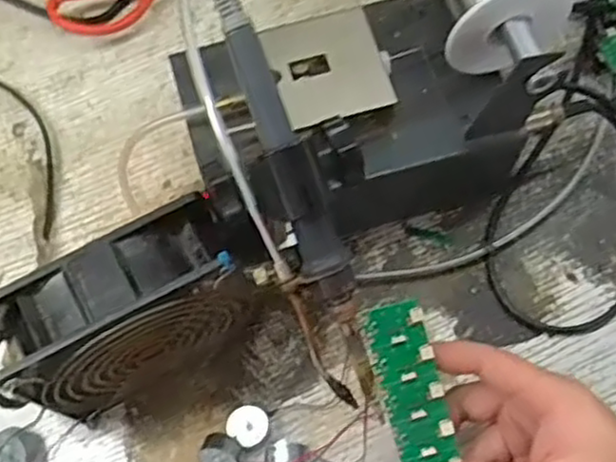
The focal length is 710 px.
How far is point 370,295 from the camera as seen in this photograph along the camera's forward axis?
1.435 feet

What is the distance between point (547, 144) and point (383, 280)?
14.4 centimetres

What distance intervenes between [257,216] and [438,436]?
148 millimetres

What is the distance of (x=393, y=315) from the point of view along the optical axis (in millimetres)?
365

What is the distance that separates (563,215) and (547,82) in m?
0.119

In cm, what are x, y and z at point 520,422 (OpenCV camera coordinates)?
(10.7, 9.8, 35.3)

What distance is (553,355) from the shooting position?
416 mm

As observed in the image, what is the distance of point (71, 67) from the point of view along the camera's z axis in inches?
20.01

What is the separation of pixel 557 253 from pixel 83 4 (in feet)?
1.200

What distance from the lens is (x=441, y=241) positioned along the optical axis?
1.469ft

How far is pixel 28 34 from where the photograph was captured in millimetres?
525

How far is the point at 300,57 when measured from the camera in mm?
400

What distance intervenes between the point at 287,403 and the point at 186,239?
12.6 cm

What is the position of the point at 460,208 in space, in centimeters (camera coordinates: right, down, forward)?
(9.6, -1.2, 45.3)

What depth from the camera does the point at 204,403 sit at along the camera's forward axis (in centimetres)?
41.1

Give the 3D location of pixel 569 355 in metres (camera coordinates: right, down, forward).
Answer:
(0.154, 0.075, 0.416)

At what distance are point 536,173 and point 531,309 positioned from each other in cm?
9.2

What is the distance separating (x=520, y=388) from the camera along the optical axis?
1.133ft
